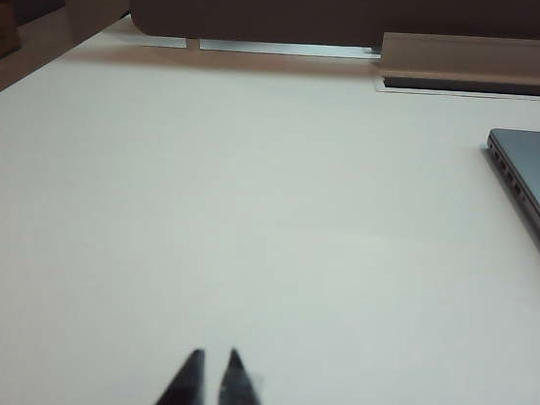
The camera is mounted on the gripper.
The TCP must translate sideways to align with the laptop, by twenty-six centimetres to the right.
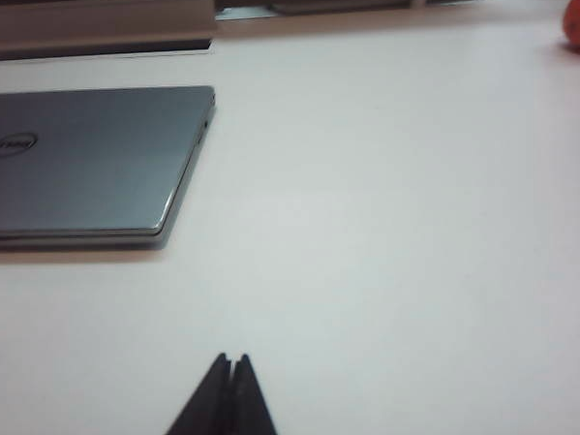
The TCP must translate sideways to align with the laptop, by sixteen centimetres to the left.
